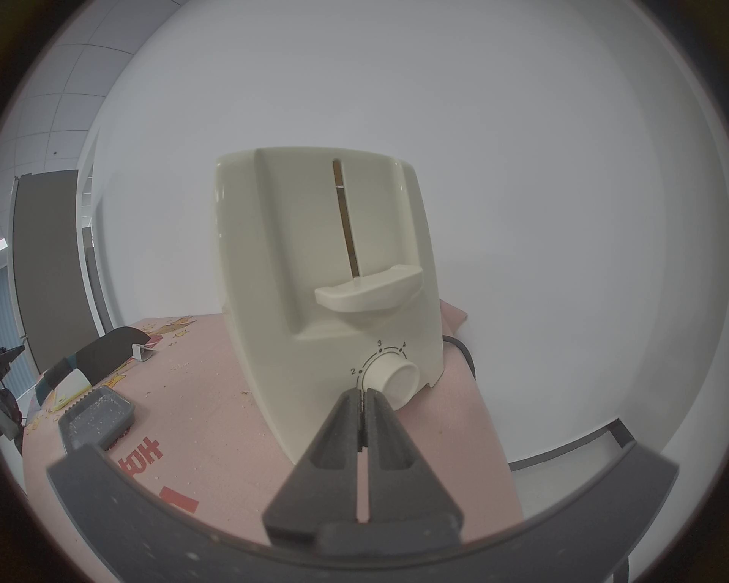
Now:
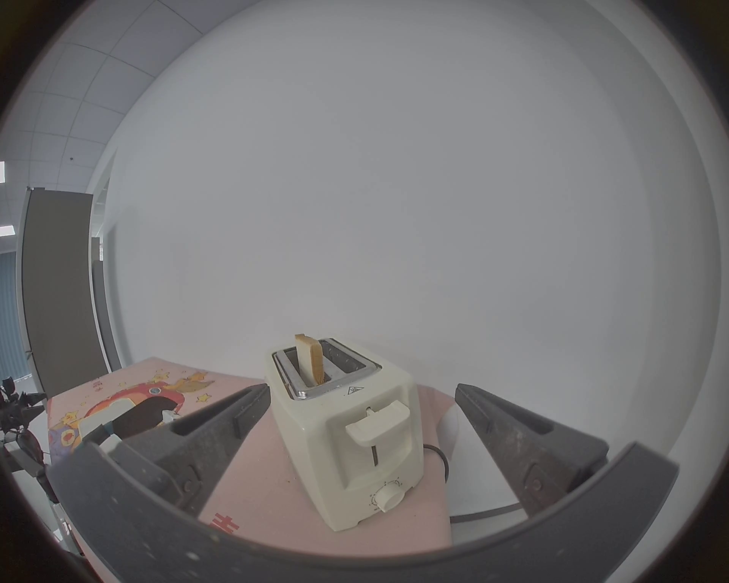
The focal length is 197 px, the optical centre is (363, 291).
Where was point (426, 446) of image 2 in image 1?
[446, 339]
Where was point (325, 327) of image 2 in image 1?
hidden
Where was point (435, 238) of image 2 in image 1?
[427, 122]
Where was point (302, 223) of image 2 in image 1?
[283, 126]
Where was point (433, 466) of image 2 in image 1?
[456, 365]
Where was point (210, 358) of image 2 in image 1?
[193, 299]
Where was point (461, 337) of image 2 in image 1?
[468, 228]
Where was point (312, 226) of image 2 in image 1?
[294, 126]
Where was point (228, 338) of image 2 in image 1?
[209, 269]
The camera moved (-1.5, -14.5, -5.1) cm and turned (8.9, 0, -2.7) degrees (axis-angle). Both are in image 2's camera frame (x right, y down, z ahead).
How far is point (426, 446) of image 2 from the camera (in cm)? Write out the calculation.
Same point in image 1: (446, 339)
Lens distortion: too large to triangulate
Estimated depth ≈ 23.0 cm
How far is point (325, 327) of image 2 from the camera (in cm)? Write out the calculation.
Same point in image 1: hidden, so can't triangulate
Estimated depth ≈ 43.0 cm
